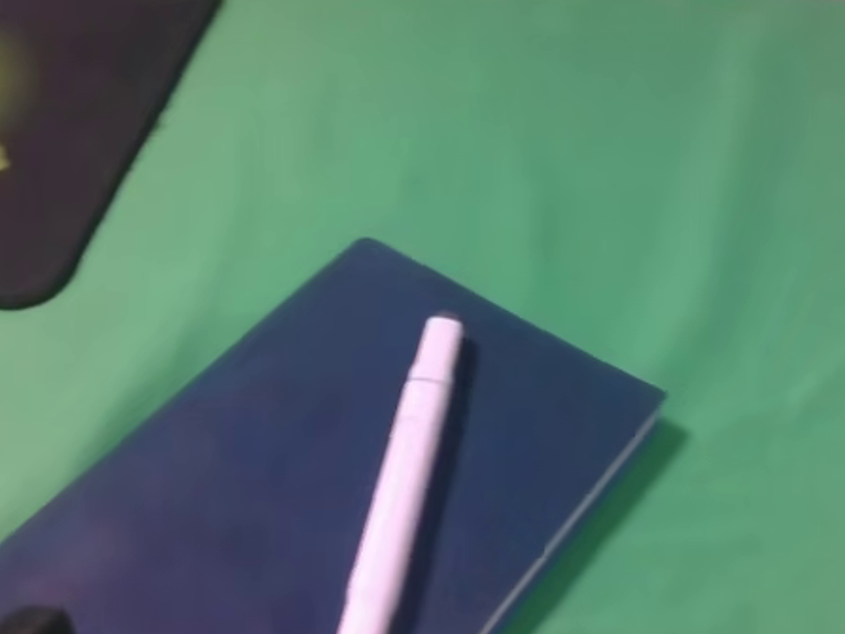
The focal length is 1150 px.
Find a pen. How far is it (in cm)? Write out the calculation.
Position in the image: (394, 517)
Endpoints: (373, 499), (421, 511)
Apparent size = √((421 - 373)² + (511 - 499)²) = 49 px
True size ≈ 1.7 cm
Distance = focal length × true size / apparent size = 1150 × 1.7 / 49 = 39.9 cm
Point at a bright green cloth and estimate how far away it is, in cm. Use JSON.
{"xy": [800, 209], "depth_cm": 53.5}
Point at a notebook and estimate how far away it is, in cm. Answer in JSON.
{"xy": [195, 555], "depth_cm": 39.7}
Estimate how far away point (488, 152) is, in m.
0.562
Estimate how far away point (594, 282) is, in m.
0.505
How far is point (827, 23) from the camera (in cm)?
62.9
